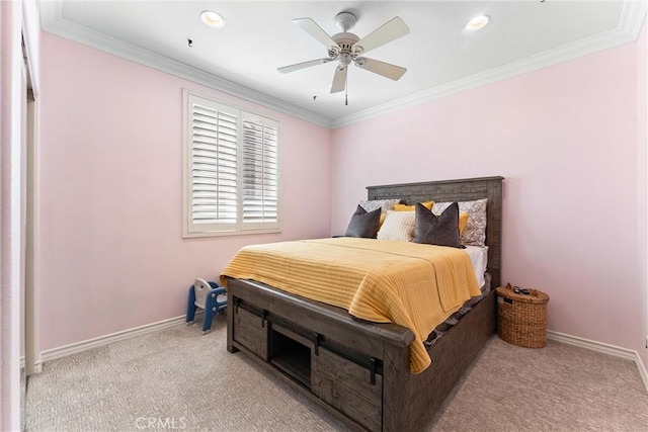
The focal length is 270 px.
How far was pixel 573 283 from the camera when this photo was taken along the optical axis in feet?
7.90

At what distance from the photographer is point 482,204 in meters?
2.76

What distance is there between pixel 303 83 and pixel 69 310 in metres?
3.11

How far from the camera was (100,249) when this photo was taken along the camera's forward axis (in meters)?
2.33

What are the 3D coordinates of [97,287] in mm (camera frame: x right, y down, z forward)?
(-1937, 615, 2316)

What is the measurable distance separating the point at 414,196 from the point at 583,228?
61.7 inches

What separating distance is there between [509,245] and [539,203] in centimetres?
48

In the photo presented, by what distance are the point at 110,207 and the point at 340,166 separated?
3019 millimetres

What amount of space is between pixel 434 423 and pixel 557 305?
72.6 inches

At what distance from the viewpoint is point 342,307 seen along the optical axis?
1.50 metres

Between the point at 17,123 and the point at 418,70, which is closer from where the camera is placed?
the point at 17,123

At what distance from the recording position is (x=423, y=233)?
2.51m

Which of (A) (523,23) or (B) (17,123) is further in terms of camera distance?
(A) (523,23)

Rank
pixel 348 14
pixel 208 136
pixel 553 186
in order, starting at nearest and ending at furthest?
pixel 348 14 < pixel 553 186 < pixel 208 136

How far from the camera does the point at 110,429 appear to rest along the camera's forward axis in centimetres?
145

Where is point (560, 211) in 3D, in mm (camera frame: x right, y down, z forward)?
(2159, -37, 2471)

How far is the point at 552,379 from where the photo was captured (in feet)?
6.18

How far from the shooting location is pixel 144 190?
257cm

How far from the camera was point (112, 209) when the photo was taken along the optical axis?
2.39 metres

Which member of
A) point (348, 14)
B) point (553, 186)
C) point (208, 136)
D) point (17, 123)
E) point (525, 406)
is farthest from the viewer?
point (208, 136)

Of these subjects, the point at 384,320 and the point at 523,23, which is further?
the point at 523,23

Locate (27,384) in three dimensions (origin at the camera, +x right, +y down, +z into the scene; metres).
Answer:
(-1.98, 1.13, 1.81)

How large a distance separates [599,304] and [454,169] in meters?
1.75
